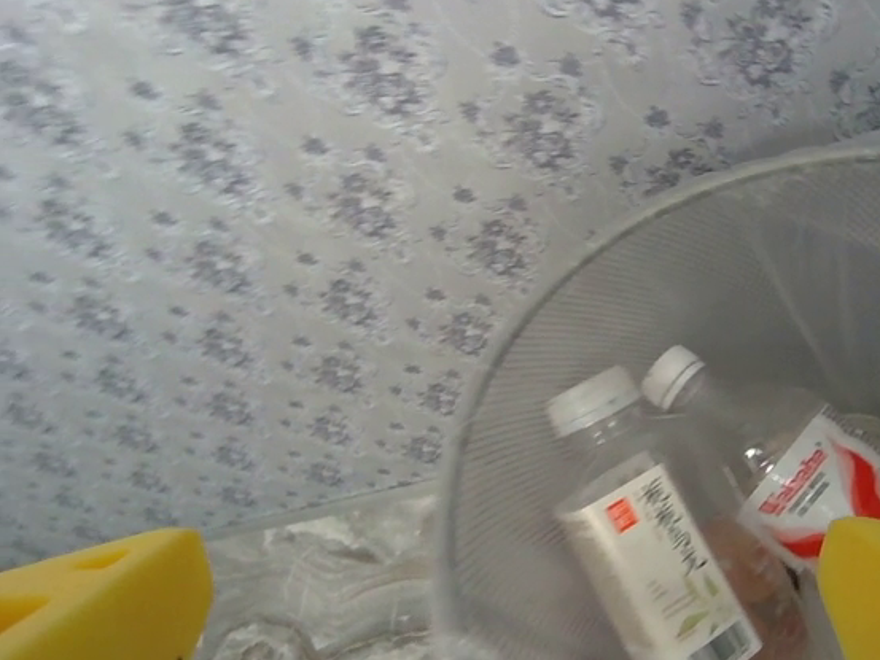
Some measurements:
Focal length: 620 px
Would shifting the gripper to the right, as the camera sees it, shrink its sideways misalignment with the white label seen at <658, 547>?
yes
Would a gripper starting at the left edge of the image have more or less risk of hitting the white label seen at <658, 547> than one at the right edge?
less
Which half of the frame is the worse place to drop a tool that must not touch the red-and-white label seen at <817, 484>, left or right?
right
